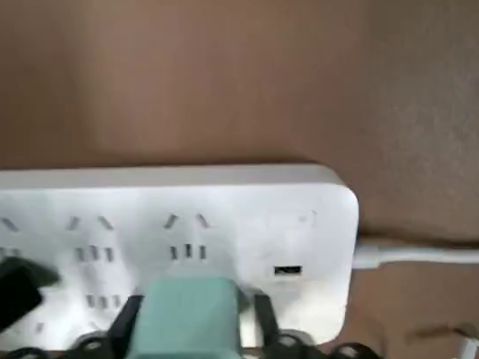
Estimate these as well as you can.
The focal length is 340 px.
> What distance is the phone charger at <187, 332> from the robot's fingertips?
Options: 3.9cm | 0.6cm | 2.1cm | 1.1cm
3.9cm
